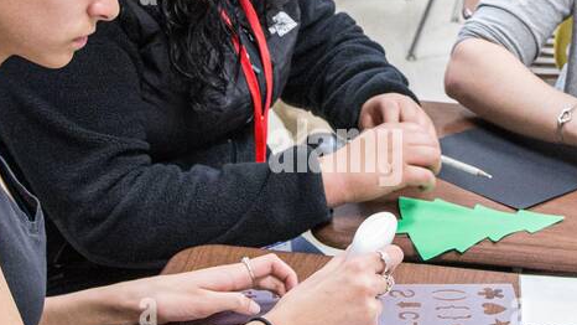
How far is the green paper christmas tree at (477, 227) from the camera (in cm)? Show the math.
Opposite edges: (399, 216), (562, 221)
True size ≈ 17.4 cm
Size in pixels = √((562 − 399)² + (221 − 216)²) = 163 px
Focal length ≈ 1490 px
Distance = focal length × true size / size in pixels = 1490 × 17.4 / 163 = 159.1 cm
